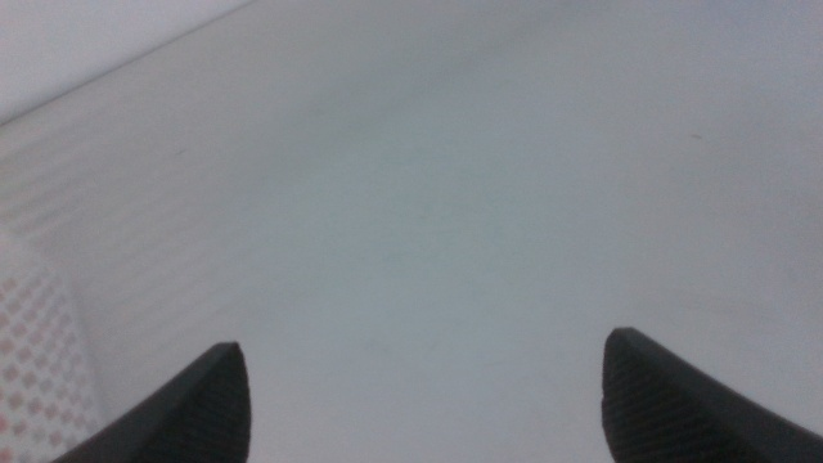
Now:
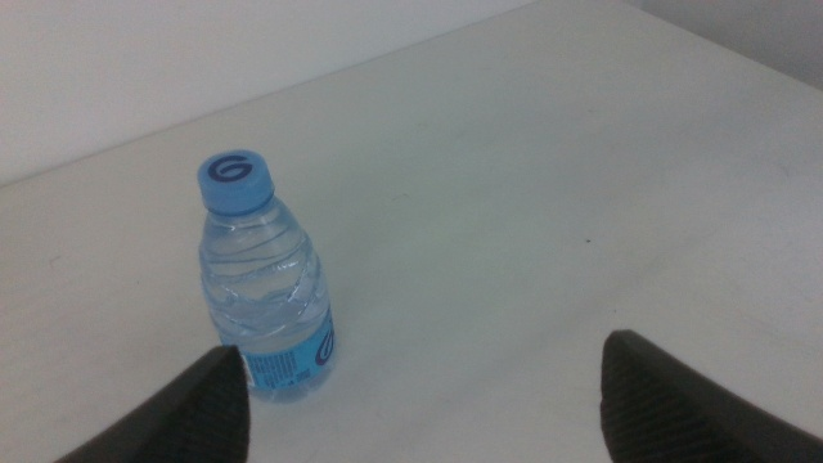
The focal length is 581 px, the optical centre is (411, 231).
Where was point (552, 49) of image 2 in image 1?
out of view
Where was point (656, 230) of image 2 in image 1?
[788, 129]
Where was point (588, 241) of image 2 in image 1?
[716, 140]
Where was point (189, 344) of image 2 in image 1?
[338, 245]
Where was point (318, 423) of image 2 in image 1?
[463, 324]
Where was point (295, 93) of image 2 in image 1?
out of view
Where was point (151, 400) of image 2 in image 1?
on the gripper
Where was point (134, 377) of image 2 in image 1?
[297, 276]
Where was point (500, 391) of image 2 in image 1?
[625, 300]
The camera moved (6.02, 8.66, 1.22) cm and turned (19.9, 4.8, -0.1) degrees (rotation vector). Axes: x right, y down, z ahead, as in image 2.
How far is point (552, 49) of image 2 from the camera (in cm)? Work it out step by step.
In image 1: out of view, so can't triangulate
Estimated depth ≈ 72.5 cm
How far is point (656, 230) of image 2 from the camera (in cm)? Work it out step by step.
In image 1: (788, 129)
Lens distortion: small
With the camera's turn undone = (788, 129) rotated by (-19.9, -4.8, 0.1) degrees = (722, 334)
Parallax in y = 334 − 230 = 104 px
Pixels from centre = 334 − 231 = 103 px
Depth = (focal length × move down − pixels from centre × move ahead) ÷ parallax = (581 × 8.66 − 103 × 1.22) ÷ 104 = (5031.46 − 125.66) ÷ 104 = 4905.8 ÷ 104 = 47.2 cm
